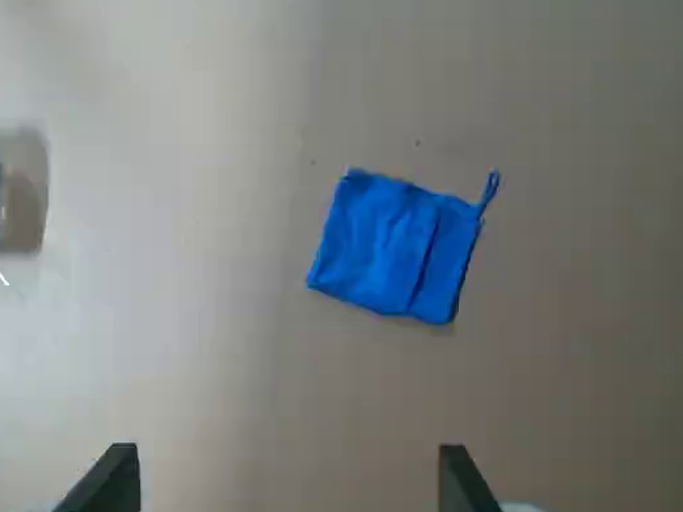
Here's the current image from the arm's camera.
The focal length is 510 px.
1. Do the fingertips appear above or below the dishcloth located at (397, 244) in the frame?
below
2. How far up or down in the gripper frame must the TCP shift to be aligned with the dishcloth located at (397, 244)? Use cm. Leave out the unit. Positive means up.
+3.6
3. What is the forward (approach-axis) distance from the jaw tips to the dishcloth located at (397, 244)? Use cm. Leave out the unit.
43.5
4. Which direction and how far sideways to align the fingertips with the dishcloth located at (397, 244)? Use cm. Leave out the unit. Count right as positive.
+9.6
